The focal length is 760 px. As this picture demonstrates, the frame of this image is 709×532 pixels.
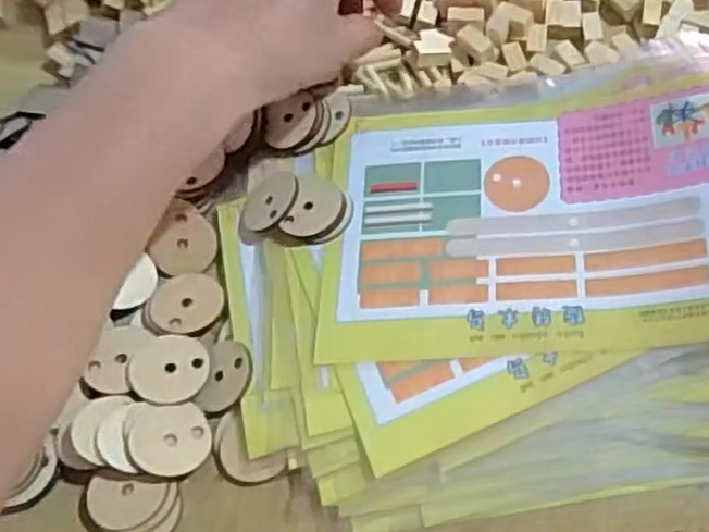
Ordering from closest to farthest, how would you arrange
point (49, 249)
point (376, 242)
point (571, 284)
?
1. point (49, 249)
2. point (571, 284)
3. point (376, 242)

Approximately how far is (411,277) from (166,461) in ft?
0.46

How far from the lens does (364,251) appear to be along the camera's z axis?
39.5cm

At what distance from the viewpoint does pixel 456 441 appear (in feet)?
1.12

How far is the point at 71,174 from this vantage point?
30.4cm

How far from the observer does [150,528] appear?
1.212ft

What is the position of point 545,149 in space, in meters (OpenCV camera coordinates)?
(0.102, -0.061, 0.392)

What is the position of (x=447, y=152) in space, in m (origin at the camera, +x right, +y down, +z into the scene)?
(0.052, -0.060, 0.408)

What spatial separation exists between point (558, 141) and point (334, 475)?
0.20 meters

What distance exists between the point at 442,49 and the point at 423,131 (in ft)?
0.19

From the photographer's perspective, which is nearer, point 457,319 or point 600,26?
point 457,319

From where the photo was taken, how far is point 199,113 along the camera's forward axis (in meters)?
0.32

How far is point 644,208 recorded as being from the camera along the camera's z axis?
1.172ft

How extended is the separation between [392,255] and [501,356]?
0.08 meters

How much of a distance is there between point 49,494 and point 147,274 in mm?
113

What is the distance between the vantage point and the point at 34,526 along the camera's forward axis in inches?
15.17

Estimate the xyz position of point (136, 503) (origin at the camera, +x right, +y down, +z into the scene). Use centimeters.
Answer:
(-9.3, 10.8, 37.1)

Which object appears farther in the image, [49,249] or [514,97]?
[514,97]

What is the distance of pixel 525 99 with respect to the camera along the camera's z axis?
411 millimetres

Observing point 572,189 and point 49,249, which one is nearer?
point 49,249

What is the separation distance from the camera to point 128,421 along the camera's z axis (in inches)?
14.87

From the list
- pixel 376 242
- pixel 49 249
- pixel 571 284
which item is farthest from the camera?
pixel 376 242

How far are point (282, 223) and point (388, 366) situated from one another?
0.10 metres
